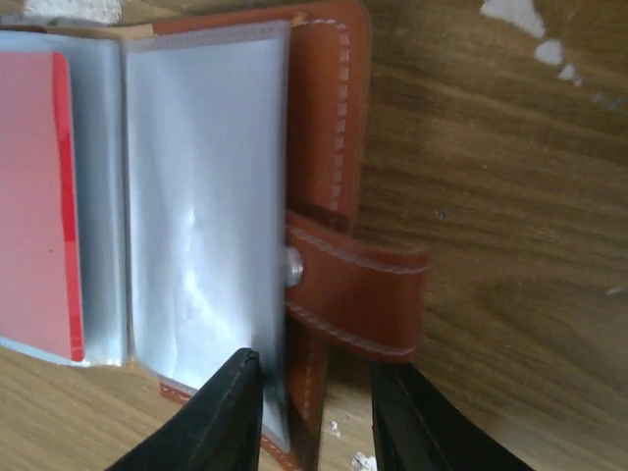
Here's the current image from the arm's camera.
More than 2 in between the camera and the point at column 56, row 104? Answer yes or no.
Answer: yes
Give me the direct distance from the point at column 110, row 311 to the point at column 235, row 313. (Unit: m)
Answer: About 0.05 m, straight-line.
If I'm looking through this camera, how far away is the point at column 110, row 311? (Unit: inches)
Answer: 4 in, roughly.
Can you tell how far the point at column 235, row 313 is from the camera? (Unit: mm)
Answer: 91 mm, roughly.
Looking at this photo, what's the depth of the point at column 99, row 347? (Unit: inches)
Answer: Looks like 5 in.
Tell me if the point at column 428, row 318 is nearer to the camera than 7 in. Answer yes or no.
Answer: yes
